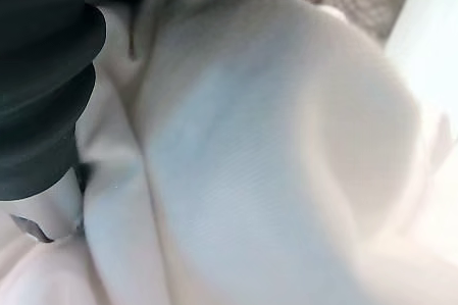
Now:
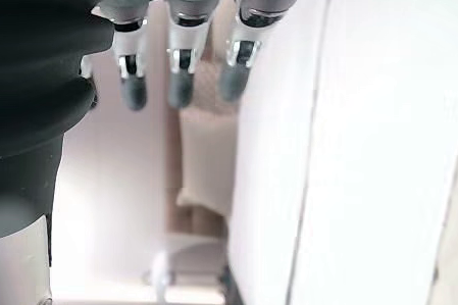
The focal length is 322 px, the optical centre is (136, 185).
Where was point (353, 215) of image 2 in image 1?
out of view
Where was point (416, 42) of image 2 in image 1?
out of view
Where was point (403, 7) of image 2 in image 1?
out of view
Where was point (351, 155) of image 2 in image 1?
out of view
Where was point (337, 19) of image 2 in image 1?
out of view
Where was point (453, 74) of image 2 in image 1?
out of view
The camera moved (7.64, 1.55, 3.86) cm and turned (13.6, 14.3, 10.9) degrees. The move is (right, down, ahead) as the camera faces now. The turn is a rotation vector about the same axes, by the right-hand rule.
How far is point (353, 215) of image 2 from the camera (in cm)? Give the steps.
In image 1: out of view, so can't triangulate
Estimated depth ~ 60.6 cm
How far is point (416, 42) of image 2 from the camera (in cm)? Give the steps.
In image 1: out of view, so can't triangulate
Estimated depth ~ 47.4 cm
